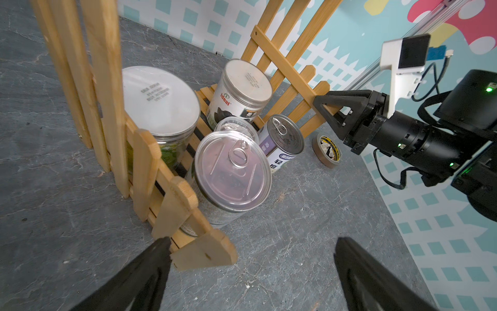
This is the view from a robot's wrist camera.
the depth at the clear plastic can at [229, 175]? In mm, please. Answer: 153 millimetres
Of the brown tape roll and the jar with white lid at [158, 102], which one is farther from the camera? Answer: the brown tape roll
